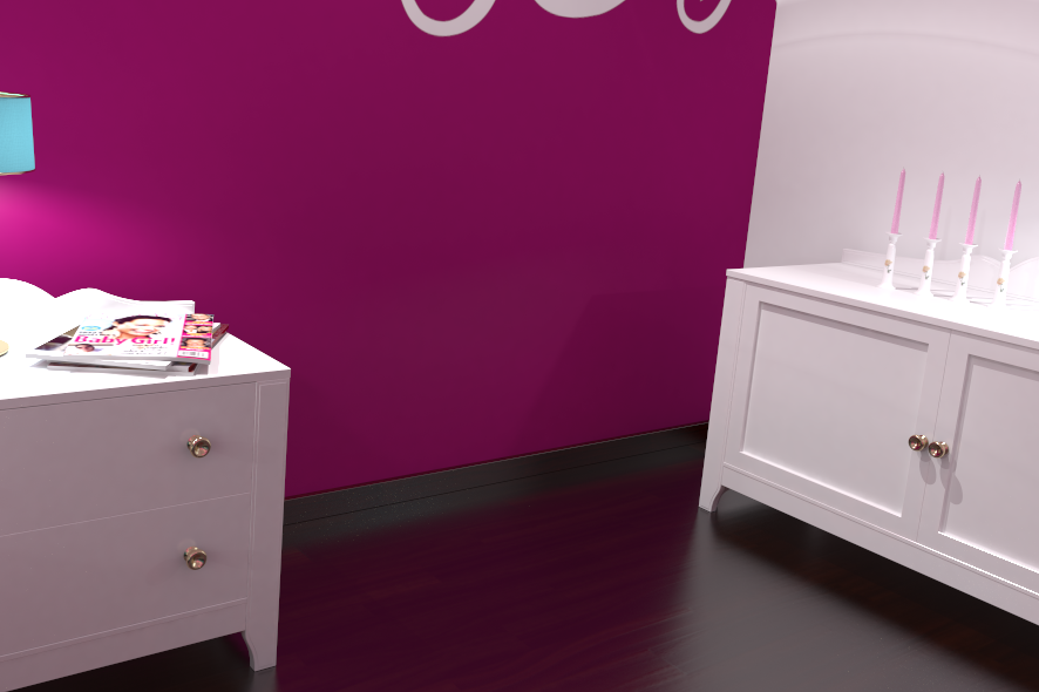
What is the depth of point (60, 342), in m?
1.740
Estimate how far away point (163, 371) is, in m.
1.748
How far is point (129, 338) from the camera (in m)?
1.746
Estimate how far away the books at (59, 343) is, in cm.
176.1
